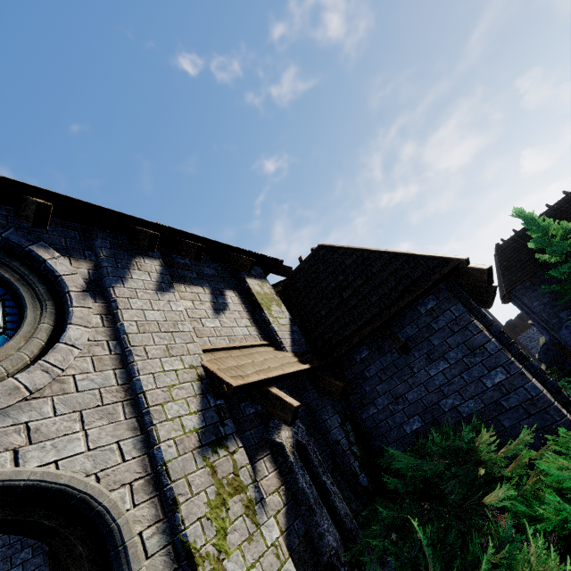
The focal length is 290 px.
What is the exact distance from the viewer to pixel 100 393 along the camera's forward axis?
9.34ft

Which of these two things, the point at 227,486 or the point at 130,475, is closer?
the point at 130,475

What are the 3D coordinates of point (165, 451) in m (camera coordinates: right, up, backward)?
(-1.17, -1.62, -2.78)

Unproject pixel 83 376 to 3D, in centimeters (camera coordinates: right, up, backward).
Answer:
(-201, -90, -285)

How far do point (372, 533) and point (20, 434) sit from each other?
386 cm

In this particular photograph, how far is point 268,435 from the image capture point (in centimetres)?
402

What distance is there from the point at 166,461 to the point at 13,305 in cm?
235

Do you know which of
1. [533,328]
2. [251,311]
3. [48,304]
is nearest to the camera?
[48,304]

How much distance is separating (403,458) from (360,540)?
119 cm

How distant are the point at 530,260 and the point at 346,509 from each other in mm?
24313

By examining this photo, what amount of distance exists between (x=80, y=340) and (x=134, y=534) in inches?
73.5

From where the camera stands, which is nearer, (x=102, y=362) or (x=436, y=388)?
(x=102, y=362)

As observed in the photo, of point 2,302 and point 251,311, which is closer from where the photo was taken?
point 2,302

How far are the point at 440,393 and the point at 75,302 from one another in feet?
18.4

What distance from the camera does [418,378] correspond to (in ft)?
16.9

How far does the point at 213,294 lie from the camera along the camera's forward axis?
5496mm

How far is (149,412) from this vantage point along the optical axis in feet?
9.64

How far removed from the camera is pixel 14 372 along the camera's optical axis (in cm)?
260

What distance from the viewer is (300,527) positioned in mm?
3441

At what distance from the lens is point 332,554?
11.1 feet

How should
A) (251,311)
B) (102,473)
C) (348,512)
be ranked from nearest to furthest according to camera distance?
(102,473), (348,512), (251,311)

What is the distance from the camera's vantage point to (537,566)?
2299 mm

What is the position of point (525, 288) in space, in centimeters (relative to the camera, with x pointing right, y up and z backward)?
(1740, -23, -2066)
